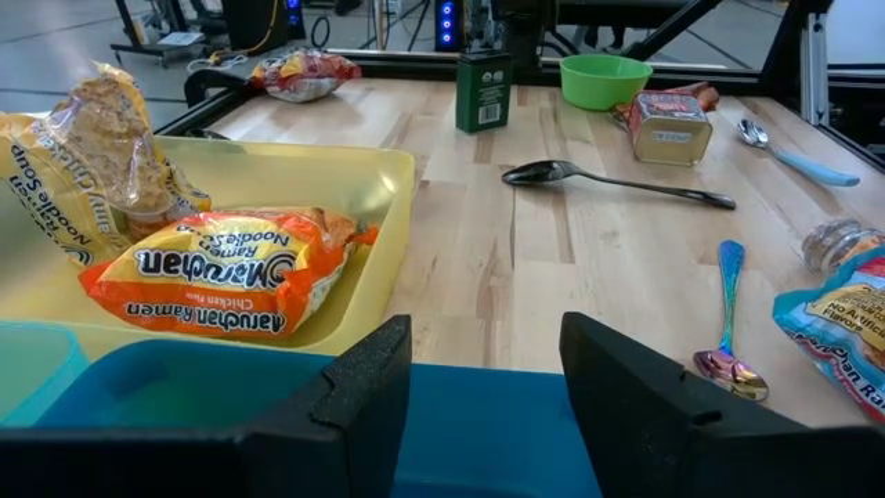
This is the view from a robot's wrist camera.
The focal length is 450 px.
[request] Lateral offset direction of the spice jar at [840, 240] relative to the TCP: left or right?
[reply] right
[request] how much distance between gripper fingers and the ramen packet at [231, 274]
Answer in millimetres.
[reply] 175 mm
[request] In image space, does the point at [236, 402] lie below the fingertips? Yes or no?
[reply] yes
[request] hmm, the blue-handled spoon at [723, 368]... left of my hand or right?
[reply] right
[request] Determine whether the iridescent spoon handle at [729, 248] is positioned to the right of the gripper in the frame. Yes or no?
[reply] yes
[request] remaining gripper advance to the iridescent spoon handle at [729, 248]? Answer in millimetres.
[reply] 221 mm
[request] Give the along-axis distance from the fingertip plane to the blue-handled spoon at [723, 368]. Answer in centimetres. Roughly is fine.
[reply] 11 cm
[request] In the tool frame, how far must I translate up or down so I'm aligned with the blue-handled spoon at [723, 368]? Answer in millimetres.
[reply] down 83 mm
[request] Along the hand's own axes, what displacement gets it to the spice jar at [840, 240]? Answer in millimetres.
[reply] right 251 mm / down 37 mm / forward 185 mm
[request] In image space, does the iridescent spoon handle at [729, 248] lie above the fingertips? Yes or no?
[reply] yes
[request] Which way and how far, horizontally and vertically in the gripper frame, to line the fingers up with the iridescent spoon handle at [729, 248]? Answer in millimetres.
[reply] right 203 mm / down 55 mm
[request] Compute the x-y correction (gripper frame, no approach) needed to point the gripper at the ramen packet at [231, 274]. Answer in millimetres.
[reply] left 123 mm / down 35 mm
